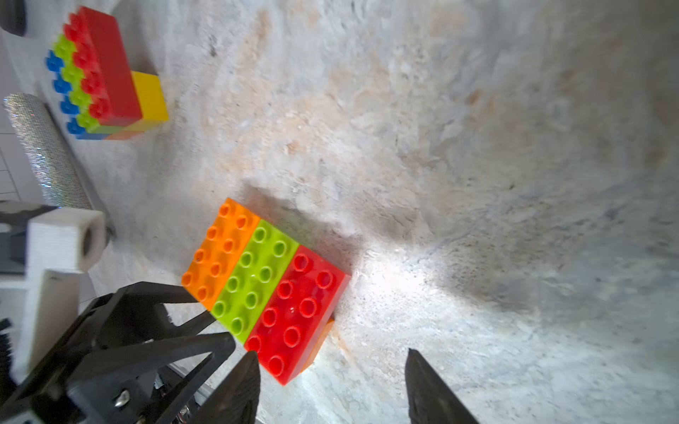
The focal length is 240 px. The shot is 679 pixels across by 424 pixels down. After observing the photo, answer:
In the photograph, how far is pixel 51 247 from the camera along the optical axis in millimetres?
140

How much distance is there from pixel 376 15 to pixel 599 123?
0.092 meters

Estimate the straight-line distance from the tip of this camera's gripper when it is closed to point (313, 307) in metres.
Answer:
0.035

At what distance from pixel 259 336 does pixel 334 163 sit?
0.327 feet

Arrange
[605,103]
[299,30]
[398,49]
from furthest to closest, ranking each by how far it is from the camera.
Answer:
[299,30]
[398,49]
[605,103]

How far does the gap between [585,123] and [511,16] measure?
0.043 metres

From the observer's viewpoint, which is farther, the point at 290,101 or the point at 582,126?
the point at 290,101

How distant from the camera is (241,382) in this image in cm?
7.6

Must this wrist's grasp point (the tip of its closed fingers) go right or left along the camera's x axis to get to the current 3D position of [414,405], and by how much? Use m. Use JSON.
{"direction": "right", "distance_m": 0.029}

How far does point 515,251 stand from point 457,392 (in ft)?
0.265

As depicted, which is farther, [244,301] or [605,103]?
[244,301]

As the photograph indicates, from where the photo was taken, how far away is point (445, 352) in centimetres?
12.7

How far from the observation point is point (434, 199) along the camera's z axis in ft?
0.364

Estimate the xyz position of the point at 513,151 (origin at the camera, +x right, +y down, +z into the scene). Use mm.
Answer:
(71, -26, 92)

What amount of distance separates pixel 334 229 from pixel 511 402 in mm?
120

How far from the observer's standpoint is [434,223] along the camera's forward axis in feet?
0.374

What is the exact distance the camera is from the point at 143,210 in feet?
0.915

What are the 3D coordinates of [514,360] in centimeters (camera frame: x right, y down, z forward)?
(8.6, 5.9, 11.0)

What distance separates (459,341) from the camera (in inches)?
4.78

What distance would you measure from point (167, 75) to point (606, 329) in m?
0.297

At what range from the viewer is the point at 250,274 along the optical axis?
0.144 meters

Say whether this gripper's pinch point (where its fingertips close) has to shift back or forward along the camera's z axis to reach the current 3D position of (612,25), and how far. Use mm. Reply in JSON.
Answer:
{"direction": "back", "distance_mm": 23}

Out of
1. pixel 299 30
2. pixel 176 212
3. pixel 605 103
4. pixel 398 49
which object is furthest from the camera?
pixel 176 212

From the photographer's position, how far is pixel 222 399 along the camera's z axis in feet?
0.226

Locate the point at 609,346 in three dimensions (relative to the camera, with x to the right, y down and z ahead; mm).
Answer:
(108, 44, 91)

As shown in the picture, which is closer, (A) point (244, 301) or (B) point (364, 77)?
(B) point (364, 77)

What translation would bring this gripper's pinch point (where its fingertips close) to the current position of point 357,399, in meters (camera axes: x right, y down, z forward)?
(0.020, 0.067, 0.076)
